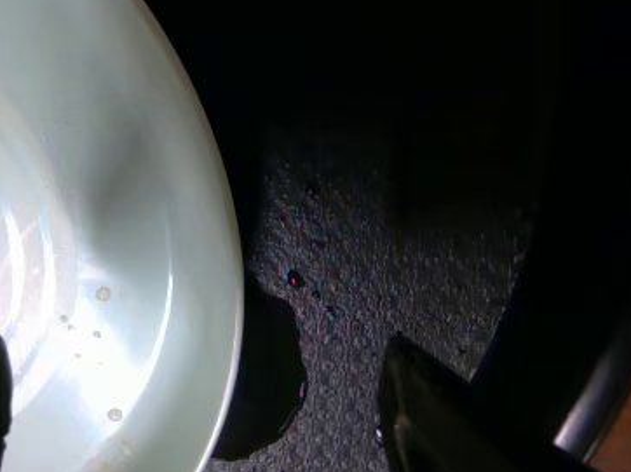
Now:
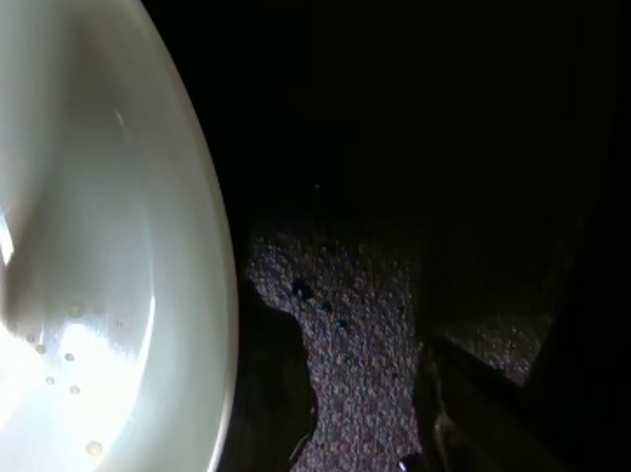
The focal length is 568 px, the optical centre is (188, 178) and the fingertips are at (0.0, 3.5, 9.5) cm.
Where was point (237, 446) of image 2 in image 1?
[237, 420]
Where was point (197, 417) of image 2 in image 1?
[203, 401]
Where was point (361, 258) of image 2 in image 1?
[346, 254]
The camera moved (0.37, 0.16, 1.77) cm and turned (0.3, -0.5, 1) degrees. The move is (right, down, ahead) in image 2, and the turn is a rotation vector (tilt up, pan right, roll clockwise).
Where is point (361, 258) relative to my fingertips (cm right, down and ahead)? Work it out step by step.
Same point in image 1: (346, 254)
Lens distortion: small
Corrected for the turn = (346, 254) rotated by (-0.3, 0.5, -1) degrees = (353, 254)
Disparity in x = 353 - 361 = -8 px, too small to triangulate
Depth ≈ 9.4 cm
Right of the camera = (x - centre x) * depth / focal length = (361 - 188) * 9.4 / 568 = 2.9 cm
Down from the camera = (y - centre y) * depth / focal length = (258 - 178) * 9.4 / 568 = 1.3 cm
Offset = (right, down, depth) - fingertips = (2.9, 1.3, 9.4) - (0.0, 3.5, 9.5) = (2.9, -2.2, -0.1) cm
Between the fingers? no
